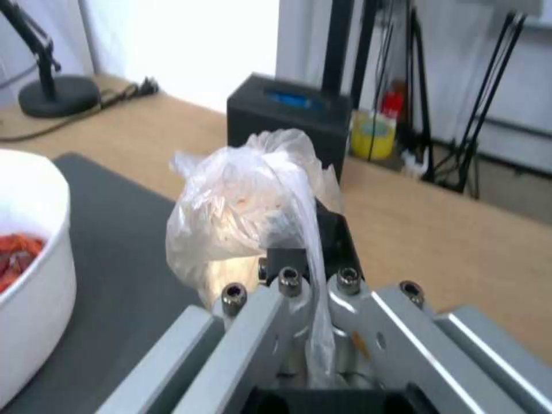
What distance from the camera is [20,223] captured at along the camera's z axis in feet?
1.076

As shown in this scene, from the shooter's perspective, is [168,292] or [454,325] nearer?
[454,325]

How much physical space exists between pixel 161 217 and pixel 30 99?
0.420 meters

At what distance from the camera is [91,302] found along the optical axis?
1.043ft

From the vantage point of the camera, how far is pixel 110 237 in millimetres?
379

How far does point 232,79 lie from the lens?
0.619 meters

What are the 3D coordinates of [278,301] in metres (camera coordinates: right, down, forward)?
(0.000, 0.021, 0.085)

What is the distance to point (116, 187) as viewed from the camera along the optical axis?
44.5 centimetres

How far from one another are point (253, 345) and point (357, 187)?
0.461m

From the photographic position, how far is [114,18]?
27.32 inches

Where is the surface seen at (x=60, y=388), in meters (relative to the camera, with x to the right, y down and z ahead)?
(-0.200, 0.124, 0.261)

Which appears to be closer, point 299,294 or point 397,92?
point 299,294

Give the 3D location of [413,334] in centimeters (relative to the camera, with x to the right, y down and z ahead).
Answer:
(3.4, 2.3, 7.1)

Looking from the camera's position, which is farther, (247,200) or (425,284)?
(425,284)

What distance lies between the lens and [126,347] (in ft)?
0.950

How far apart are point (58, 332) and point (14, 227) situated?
135 mm

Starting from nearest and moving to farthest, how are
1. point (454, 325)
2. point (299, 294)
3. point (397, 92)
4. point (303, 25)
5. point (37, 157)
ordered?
point (454, 325) → point (299, 294) → point (37, 157) → point (303, 25) → point (397, 92)

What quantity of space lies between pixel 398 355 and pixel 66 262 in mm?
291

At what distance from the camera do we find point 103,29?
72.2 cm

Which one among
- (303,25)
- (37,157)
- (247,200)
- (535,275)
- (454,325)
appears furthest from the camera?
(303,25)

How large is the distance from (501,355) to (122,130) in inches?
25.09

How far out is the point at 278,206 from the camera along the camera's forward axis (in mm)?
122

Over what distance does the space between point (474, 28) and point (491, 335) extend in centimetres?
272.1
